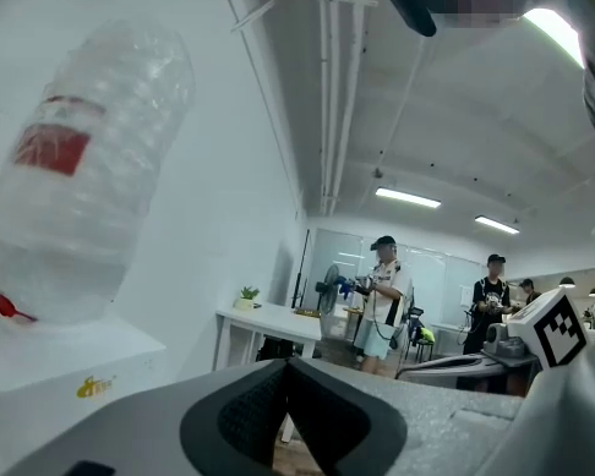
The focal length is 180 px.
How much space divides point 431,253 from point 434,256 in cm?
8.9

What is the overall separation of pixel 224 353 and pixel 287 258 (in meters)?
1.938

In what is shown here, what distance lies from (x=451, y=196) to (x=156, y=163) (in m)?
5.224

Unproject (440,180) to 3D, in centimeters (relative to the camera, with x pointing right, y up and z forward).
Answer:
(302.3, 129.9, 340.6)

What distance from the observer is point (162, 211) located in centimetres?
53.7

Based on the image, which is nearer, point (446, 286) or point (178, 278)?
point (178, 278)

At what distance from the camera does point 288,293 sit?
11.074 ft

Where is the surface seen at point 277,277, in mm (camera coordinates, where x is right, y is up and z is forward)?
(-265, -514, 2370)

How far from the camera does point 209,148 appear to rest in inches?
29.29

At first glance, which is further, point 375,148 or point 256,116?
point 375,148

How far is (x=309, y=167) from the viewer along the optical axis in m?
3.446

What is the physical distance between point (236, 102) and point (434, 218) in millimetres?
5110

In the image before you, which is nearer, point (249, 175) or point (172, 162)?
point (172, 162)

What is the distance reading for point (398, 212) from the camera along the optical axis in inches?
173.13

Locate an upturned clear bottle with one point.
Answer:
(81, 182)

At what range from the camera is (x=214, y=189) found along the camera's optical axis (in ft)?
2.734

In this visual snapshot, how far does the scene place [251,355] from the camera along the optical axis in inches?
63.59

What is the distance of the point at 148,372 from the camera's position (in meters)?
0.201
